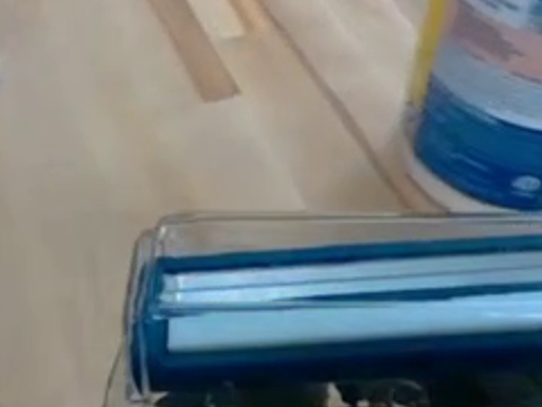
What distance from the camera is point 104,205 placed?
359mm

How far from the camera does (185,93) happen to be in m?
0.417

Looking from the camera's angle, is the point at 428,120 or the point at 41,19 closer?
the point at 428,120

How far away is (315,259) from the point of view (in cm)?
6.6

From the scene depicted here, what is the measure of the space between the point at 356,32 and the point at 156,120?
14.7 cm

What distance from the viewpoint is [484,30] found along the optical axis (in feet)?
0.942

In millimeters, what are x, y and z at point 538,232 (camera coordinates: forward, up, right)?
(54, -2, 20)

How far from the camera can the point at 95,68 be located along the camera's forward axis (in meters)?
0.426

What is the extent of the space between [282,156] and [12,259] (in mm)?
142

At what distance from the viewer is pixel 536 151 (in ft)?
1.030

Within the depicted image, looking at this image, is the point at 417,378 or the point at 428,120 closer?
the point at 417,378

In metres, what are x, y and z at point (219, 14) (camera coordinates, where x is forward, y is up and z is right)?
(0.469, 0.122, -0.033)

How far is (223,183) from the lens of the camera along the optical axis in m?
0.371

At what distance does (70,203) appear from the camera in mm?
359

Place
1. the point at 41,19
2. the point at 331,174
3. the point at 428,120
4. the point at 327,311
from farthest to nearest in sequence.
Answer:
the point at 41,19, the point at 331,174, the point at 428,120, the point at 327,311

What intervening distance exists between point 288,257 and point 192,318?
0.052ft

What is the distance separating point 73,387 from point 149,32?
23.8cm
